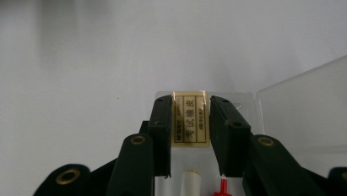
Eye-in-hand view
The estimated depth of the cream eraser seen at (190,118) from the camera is 88 millimeters.
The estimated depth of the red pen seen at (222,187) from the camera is 123 millimeters.
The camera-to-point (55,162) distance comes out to 140 millimeters.
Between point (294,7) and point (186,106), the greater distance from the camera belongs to point (294,7).
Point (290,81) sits 141 millimeters from the camera.
